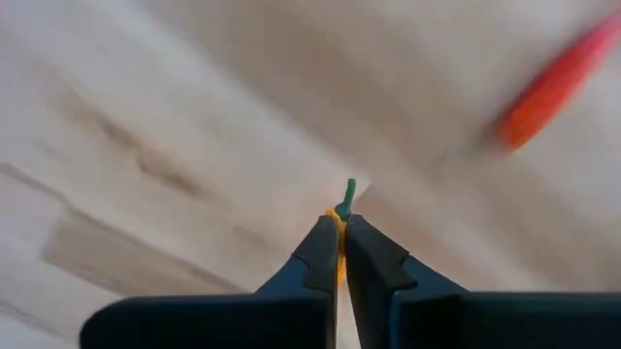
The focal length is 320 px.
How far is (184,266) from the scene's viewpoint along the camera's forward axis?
157mm

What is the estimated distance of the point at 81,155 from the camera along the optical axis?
0.130 m

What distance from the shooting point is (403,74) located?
12.0cm

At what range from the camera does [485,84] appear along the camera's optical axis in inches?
4.83

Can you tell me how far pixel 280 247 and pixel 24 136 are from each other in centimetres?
11.6

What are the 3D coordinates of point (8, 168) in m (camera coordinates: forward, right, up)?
(0.131, -0.130, 0.003)

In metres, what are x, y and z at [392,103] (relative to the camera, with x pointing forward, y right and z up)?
(0.125, 0.030, 0.029)

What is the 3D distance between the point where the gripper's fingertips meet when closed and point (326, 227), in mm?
18

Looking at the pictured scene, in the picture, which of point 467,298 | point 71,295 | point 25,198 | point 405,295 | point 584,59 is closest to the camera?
point 467,298

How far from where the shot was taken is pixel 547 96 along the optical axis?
116 mm

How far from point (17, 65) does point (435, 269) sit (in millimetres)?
199

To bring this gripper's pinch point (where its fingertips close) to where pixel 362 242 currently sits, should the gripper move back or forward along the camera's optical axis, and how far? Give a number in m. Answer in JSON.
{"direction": "back", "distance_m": 0.027}

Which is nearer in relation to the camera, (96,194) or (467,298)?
(467,298)

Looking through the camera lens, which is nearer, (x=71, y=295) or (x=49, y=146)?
(x=49, y=146)

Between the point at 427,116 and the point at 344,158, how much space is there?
0.038 meters

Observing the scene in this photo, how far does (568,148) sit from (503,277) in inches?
2.91

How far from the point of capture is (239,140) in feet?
0.424

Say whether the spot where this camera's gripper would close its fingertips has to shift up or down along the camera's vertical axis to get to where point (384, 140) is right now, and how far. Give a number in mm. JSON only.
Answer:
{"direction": "up", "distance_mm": 33}

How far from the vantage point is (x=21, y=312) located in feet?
0.547

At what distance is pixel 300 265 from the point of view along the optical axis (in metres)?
0.069

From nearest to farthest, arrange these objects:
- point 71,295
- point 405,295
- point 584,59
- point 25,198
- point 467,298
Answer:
point 467,298 → point 405,295 → point 584,59 → point 25,198 → point 71,295

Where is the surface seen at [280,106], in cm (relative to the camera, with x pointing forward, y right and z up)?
(12.4, -1.4, 2.8)

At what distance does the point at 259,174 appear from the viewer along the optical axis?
136 millimetres

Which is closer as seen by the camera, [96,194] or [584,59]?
[584,59]

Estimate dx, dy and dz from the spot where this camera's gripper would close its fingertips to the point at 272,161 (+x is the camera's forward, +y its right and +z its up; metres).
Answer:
(0.025, -0.029, 0.025)

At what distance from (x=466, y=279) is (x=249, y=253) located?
11.5cm

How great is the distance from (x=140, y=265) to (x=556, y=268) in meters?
0.216
